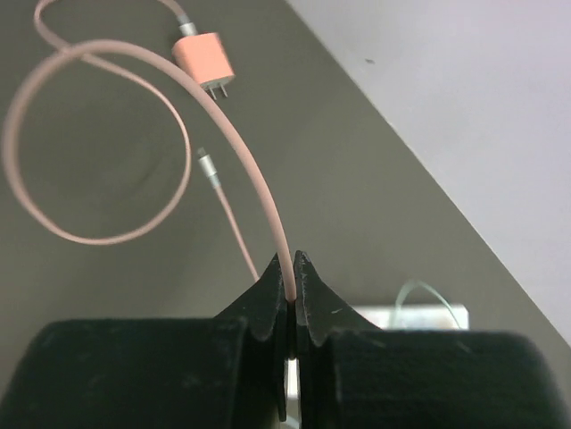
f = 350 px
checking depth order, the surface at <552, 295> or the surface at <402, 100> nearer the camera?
surface at <402, 100>

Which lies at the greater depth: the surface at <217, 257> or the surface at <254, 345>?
surface at <217, 257>

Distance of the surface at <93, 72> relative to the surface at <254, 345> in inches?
12.7

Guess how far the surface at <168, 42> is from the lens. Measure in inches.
12.9

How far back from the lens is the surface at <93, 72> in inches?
11.4

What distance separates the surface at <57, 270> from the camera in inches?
10.3

